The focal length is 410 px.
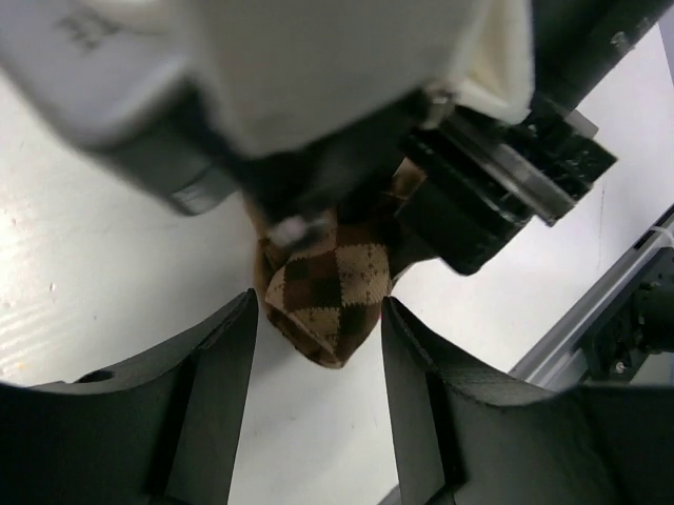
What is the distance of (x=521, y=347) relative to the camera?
316mm

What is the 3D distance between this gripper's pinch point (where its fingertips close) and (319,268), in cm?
3.0

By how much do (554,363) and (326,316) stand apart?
0.253 meters

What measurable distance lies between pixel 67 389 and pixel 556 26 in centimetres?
11.3

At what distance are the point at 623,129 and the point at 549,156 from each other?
0.453m

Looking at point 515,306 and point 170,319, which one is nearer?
point 170,319

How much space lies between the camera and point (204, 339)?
0.098 meters

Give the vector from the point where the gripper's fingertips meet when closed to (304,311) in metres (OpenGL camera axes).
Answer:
(-0.007, -0.006, -0.022)

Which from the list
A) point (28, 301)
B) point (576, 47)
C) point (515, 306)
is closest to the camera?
point (576, 47)

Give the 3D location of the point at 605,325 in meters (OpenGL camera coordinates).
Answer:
(0.239, -0.063, -0.362)

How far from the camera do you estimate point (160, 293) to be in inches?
7.20

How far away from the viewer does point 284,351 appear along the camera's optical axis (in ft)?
0.696

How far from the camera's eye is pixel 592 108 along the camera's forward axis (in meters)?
0.395

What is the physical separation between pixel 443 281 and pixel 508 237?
0.199m

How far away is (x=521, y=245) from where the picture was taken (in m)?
0.323

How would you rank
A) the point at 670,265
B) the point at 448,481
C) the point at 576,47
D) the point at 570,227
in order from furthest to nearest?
the point at 670,265, the point at 570,227, the point at 576,47, the point at 448,481

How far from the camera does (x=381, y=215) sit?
0.620 ft

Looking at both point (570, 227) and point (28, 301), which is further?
point (570, 227)

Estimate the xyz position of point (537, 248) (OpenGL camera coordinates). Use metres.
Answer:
(0.165, 0.005, -0.334)

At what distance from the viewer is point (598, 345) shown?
353 millimetres

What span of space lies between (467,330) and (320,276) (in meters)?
0.152

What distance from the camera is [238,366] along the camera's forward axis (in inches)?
4.77

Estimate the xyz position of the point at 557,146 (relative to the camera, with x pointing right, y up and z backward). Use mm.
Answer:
(42, 21, -78)

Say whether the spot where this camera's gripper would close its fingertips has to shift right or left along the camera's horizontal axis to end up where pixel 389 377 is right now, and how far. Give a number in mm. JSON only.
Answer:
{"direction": "right", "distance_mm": 23}

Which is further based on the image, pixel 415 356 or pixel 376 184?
pixel 376 184

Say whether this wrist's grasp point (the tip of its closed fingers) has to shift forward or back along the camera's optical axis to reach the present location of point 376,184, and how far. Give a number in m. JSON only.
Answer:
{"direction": "forward", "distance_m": 0.034}

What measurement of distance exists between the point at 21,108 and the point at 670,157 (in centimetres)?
62.3
